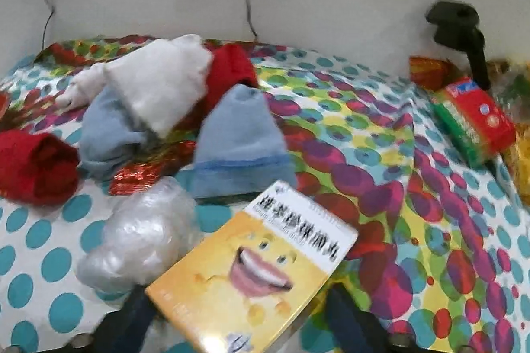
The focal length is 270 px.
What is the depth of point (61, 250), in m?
0.140
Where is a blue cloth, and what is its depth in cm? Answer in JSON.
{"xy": [240, 155], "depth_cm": 14.8}
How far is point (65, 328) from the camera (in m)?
0.112
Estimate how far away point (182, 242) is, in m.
0.122
